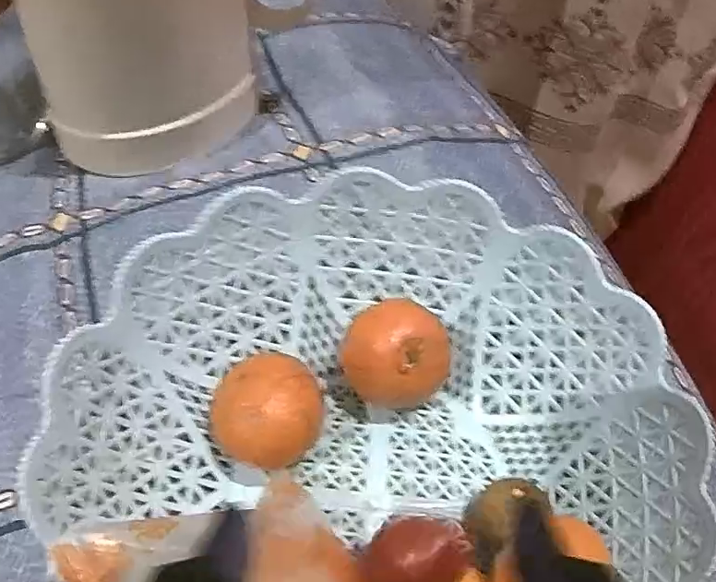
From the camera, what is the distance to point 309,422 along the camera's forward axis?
181 millimetres

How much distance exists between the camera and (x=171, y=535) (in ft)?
0.451

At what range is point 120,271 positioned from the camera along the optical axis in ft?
0.579

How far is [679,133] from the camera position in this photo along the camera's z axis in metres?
0.799

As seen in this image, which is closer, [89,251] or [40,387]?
[40,387]

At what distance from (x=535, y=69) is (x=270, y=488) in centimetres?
62.8

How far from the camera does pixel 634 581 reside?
0.501ft

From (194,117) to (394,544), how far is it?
22.3 centimetres

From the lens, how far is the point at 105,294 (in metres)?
0.231

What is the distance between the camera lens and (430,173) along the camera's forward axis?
0.288 m

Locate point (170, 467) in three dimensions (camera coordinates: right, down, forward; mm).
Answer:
(-67, 60, 185)

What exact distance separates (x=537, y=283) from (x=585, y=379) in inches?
1.60

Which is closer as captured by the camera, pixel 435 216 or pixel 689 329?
pixel 435 216

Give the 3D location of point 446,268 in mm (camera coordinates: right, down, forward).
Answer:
(34, -9, 219)

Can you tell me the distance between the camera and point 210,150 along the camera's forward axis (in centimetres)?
28.9

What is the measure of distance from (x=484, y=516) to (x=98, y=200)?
23.1 cm

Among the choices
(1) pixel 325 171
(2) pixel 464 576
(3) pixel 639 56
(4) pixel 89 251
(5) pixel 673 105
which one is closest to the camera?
(2) pixel 464 576

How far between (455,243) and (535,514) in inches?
5.00

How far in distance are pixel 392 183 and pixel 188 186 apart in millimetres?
116

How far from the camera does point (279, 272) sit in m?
0.212

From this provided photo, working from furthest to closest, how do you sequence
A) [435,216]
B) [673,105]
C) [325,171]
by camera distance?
[673,105] → [325,171] → [435,216]

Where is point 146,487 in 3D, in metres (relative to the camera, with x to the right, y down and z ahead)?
(-0.072, 0.064, 0.174)

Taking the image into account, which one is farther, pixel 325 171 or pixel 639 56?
pixel 639 56
